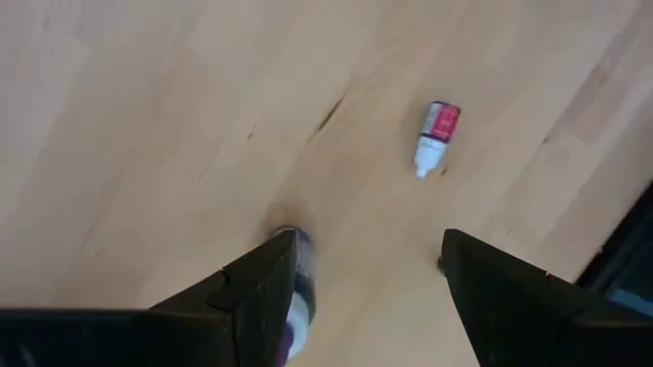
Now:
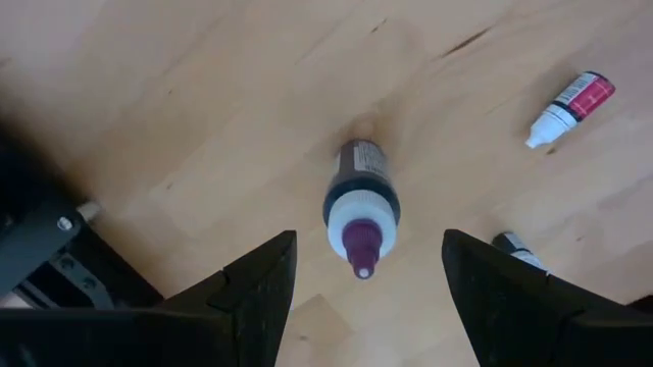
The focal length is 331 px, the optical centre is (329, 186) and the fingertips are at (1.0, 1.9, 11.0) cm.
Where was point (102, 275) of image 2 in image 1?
out of view
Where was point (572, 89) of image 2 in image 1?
[428, 120]
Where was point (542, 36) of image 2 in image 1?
[386, 88]
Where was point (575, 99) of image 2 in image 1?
[434, 127]
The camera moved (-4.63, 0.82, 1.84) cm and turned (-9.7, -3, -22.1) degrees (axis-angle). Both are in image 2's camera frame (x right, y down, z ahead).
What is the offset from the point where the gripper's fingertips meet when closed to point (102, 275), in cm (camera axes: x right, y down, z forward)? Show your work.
Match in image 1: out of view, so can't triangulate
Estimated depth ≈ 23.4 cm
Right of the camera ≈ -16.3 cm
Down from the camera ≈ 6.4 cm
From the fingertips = (right, down, depth) - fingertips = (-16.3, 6.4, 23.4) - (1.0, 1.9, 11.0) = (-17.3, 4.5, 12.4) cm
Would the fingertips close on that exact spot? no
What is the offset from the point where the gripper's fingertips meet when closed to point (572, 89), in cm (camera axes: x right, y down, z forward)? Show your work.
Match in image 1: (428, 120)
Lens distortion: small
With the camera's turn undone = (428, 120) rotated by (9.7, 3, 22.1) degrees = (481, 108)
Disparity in x = 481 - 572 = -91 px
Pixels from centre = 481 - 329 = 152 px
Depth = (focal length × move right - pixels from centre × move ahead) / disparity = (331 × (-4.63) - 152 × 1.84) / (-91) = (-1532.53 - 279.68) / (-91) = -1812.21 / (-91) = 19.9 cm
Right of the camera ≈ 14.8 cm
Down from the camera ≈ -5.9 cm
From the fingertips = (right, down, depth) - fingertips = (14.8, -5.9, 19.9) - (1.0, 1.9, 11.0) = (13.8, -7.8, 8.9) cm
Would the fingertips close on that exact spot? no
